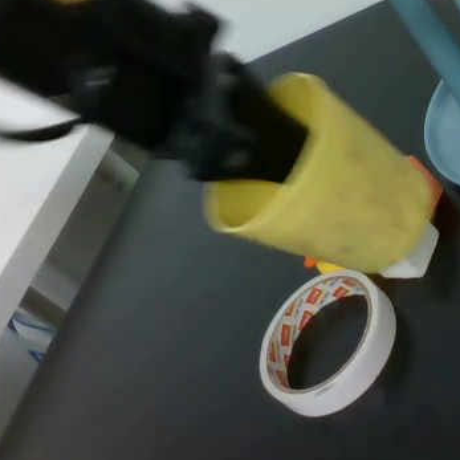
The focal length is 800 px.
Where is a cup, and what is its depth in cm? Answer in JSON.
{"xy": [336, 190], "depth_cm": 36.3}
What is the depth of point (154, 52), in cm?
32.9
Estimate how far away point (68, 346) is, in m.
0.653
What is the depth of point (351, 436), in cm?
40.4
